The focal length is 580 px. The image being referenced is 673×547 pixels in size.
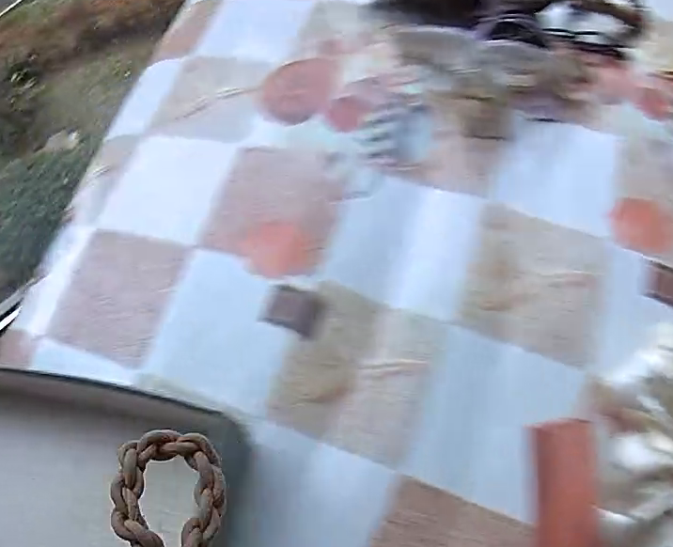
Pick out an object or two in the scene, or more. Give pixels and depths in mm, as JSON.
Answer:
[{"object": "checkered tablecloth", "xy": [412, 247], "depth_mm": 253}]

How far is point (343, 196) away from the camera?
270mm

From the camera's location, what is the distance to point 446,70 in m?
0.300

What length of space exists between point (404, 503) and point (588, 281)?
123 millimetres

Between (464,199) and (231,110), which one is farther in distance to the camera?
(231,110)

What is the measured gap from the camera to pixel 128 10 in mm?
2072

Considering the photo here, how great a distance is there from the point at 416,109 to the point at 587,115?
0.090 meters

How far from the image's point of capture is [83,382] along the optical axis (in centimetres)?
20.3

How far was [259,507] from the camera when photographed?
0.209 metres

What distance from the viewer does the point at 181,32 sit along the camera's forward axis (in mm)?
352

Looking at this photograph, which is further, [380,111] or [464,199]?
[380,111]

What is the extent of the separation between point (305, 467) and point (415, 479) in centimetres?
4.4

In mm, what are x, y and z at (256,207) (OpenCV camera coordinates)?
(-37, -32, 273)

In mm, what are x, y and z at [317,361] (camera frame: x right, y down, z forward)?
(-8, 36, 235)

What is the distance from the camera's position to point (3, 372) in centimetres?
21.3

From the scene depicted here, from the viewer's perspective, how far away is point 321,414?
0.224 meters

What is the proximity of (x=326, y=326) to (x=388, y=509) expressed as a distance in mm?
79

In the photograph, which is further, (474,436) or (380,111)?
(380,111)
